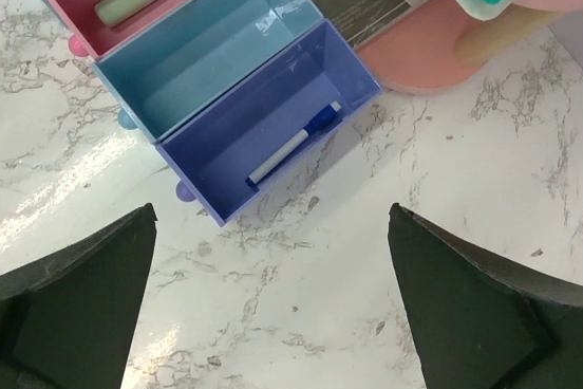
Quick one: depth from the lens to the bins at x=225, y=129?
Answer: About 376 millimetres.
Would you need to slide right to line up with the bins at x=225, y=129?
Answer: No.
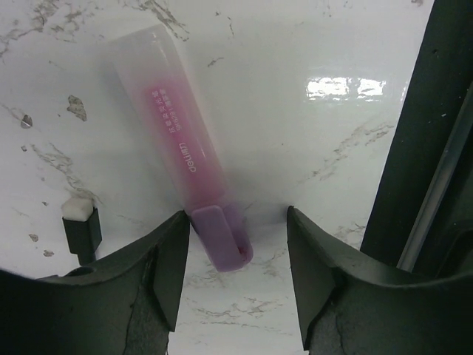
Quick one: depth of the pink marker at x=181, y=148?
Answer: About 119 millimetres.
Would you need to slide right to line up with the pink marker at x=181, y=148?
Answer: No.
